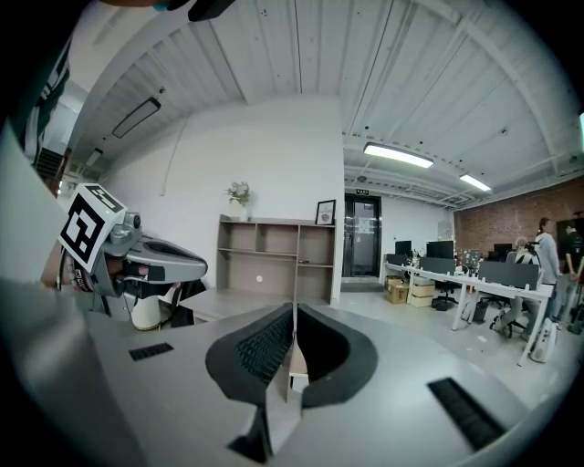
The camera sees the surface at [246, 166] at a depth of 116.0 centimeters.
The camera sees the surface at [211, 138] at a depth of 122.7 centimeters.
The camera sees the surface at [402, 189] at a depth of 328.5 centimeters.
